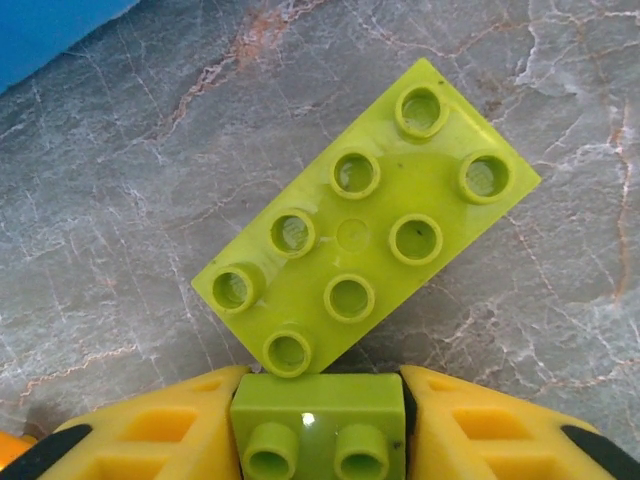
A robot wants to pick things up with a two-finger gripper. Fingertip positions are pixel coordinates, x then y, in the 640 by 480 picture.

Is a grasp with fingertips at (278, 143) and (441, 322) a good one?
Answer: Yes

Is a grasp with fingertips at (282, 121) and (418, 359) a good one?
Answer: Yes

